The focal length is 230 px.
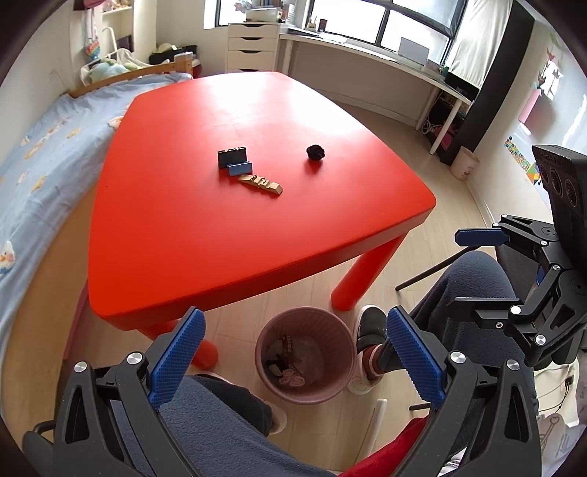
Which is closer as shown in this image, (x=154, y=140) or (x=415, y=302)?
(x=154, y=140)

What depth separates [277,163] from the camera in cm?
30.7

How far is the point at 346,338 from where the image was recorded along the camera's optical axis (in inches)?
18.11

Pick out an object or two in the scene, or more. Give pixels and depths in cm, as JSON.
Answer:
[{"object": "red desk", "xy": [205, 228], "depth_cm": 22.9}, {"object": "pink trash bin", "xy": [305, 354], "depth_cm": 58.8}, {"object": "blue box", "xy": [234, 161], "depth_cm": 28.6}]

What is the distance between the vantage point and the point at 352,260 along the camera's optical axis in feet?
2.67

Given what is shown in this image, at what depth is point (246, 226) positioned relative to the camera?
238 mm

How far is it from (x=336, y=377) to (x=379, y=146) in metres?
0.50

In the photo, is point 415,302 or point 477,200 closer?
point 415,302

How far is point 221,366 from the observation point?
55.2 cm

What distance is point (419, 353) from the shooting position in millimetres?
74

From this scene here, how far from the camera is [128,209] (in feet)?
0.74

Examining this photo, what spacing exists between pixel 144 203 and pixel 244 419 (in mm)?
272

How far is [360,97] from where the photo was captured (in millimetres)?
1690

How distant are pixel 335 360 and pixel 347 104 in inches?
82.54

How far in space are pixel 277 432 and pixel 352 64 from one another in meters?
2.37

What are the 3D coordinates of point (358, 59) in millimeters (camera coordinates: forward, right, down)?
(1388, 536, -1630)

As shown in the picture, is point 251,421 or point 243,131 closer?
point 251,421

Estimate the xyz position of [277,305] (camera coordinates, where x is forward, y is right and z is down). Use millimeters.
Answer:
(684, -58, 176)
